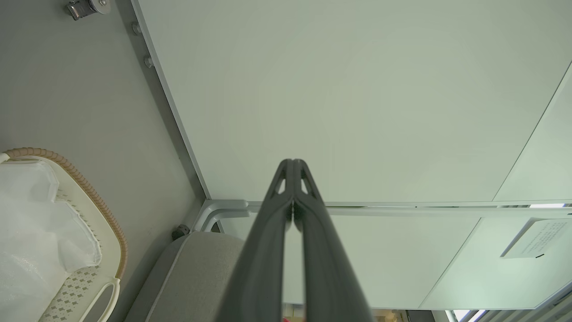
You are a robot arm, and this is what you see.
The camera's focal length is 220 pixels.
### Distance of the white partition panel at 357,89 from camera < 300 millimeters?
no

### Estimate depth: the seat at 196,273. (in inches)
It's about 23.4 inches away.

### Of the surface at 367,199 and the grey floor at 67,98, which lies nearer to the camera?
It looks like the grey floor at 67,98 is nearer.

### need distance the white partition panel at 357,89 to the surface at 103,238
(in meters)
It's about 0.689 meters.

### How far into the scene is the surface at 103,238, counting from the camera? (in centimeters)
About 40.2 centimeters from the camera.

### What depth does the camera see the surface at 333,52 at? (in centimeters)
Looks like 56.7 centimeters.

